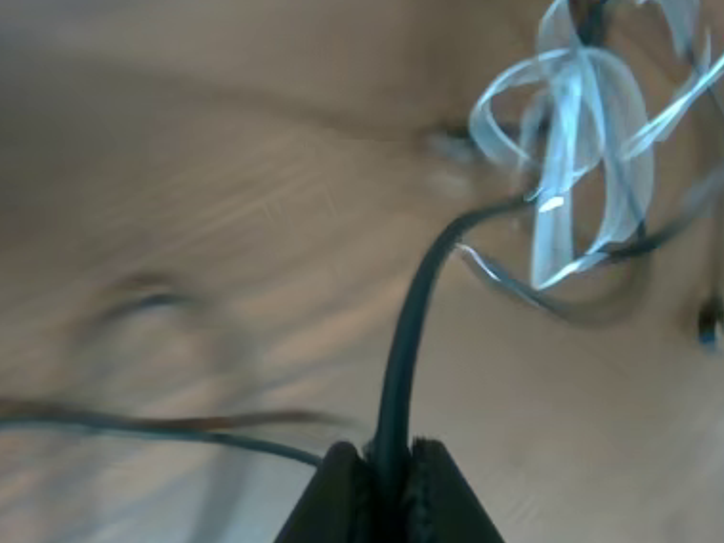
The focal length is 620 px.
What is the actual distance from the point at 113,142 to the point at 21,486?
0.141 m

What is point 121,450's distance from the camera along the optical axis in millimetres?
246

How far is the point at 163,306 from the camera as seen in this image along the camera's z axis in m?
0.264

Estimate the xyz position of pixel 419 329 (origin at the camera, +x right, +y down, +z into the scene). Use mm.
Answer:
(28, 28, 304)

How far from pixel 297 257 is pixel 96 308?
0.088 m

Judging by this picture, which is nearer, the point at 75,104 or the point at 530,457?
the point at 75,104

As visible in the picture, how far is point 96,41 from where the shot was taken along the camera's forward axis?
0.921 feet

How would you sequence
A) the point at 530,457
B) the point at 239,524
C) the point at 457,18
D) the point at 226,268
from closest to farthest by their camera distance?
1. the point at 239,524
2. the point at 226,268
3. the point at 530,457
4. the point at 457,18

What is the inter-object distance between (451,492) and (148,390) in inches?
8.05

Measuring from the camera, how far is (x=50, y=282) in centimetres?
25.1

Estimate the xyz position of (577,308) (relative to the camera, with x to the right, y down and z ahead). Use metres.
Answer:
(0.121, 0.021, 0.343)

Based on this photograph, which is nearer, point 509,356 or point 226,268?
point 226,268

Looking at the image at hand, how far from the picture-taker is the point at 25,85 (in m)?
0.265

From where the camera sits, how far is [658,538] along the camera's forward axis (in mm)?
326

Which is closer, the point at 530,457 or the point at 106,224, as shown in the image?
the point at 106,224

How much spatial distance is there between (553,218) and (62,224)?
0.251 metres

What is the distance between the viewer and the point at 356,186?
0.310 metres

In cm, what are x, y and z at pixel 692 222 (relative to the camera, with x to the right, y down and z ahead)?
(21.6, -3.2, 39.3)

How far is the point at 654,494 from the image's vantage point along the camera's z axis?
332mm

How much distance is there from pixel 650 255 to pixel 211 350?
0.266 m

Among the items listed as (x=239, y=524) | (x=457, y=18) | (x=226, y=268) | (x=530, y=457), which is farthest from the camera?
(x=457, y=18)

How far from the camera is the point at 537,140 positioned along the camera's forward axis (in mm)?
362

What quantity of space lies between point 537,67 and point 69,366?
0.304 meters
